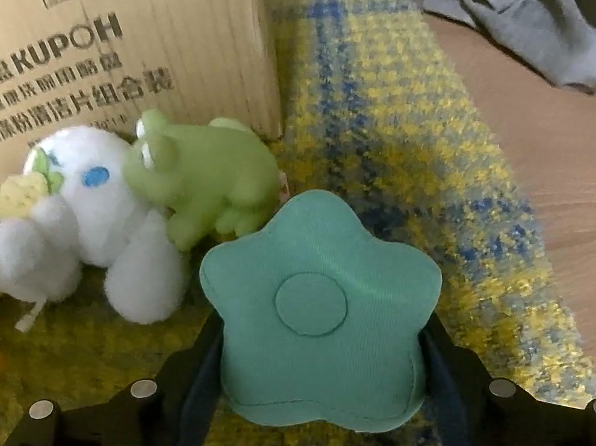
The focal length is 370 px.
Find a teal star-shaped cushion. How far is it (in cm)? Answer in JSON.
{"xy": [324, 308], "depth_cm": 10.0}
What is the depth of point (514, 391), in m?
0.07
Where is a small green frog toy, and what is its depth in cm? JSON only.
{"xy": [214, 172], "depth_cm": 13.0}
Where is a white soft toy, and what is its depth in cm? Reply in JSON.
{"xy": [123, 237], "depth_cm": 13.3}
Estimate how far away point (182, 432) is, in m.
0.06
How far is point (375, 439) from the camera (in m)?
0.11
